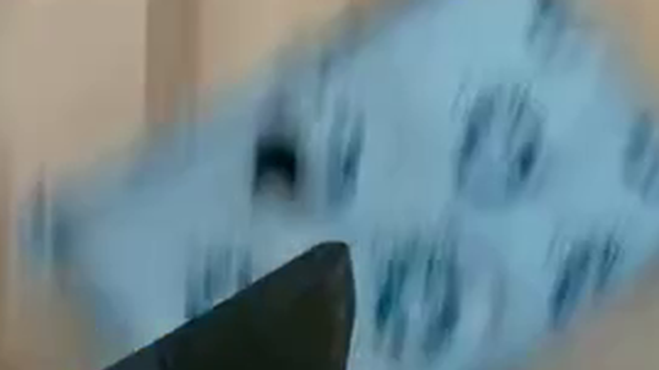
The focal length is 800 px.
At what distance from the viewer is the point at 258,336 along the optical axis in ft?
0.26

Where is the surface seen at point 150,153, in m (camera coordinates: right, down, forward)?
(-0.060, -0.012, 0.293)

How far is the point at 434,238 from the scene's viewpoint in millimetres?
223

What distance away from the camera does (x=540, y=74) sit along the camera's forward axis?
23.1 centimetres

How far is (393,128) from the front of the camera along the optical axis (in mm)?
232

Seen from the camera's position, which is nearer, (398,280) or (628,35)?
(398,280)

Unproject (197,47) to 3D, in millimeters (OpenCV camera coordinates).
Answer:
(-46, -50, 302)

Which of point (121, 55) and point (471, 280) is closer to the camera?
point (471, 280)

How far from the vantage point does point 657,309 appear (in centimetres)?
24.0

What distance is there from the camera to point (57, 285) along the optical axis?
286 mm

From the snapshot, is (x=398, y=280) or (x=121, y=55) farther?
(x=121, y=55)

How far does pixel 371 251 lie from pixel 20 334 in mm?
127

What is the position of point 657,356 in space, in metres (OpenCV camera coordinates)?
(0.102, 0.054, 0.236)

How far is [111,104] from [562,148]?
0.16 meters

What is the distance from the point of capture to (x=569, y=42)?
233mm

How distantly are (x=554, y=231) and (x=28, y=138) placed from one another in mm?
189

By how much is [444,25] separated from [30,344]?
0.17 m

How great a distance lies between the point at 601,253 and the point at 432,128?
6.1cm

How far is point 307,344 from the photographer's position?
0.294 feet

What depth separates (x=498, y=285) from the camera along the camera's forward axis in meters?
0.22
